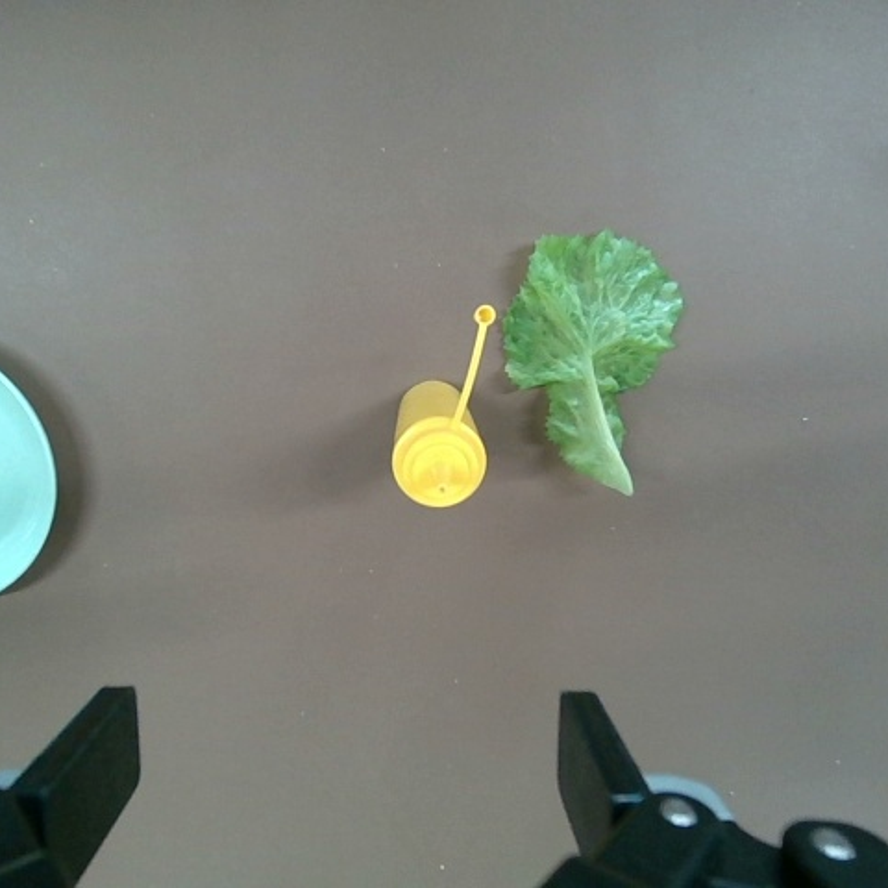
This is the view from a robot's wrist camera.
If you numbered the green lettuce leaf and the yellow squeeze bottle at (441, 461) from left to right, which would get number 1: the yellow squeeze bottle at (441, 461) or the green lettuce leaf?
the yellow squeeze bottle
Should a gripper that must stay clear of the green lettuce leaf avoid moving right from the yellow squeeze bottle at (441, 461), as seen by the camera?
yes
